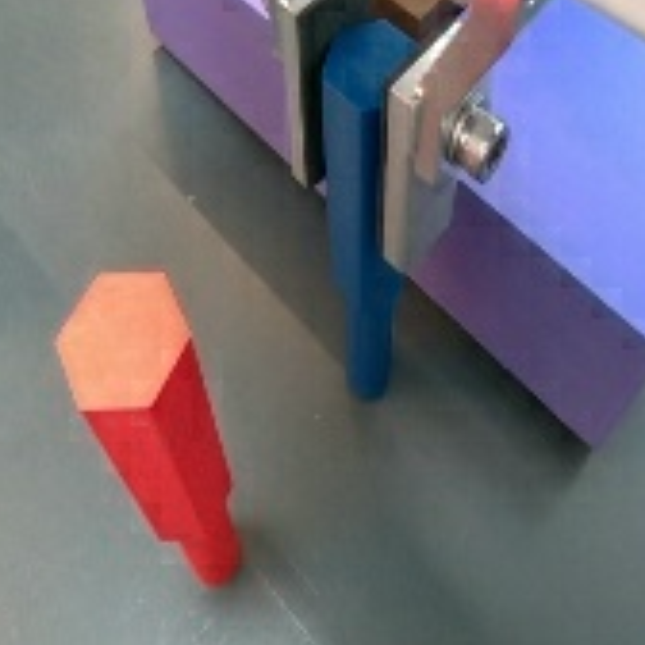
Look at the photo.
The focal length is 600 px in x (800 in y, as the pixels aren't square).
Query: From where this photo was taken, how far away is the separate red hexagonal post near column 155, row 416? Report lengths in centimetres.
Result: 9.8 centimetres
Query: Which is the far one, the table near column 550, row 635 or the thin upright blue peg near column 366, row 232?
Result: The table
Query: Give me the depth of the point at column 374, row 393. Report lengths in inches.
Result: 8.0 inches
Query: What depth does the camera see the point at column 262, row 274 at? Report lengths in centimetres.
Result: 22.7 centimetres
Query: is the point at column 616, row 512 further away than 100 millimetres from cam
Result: Yes
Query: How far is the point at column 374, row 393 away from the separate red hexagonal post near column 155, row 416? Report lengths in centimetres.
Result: 11.5 centimetres
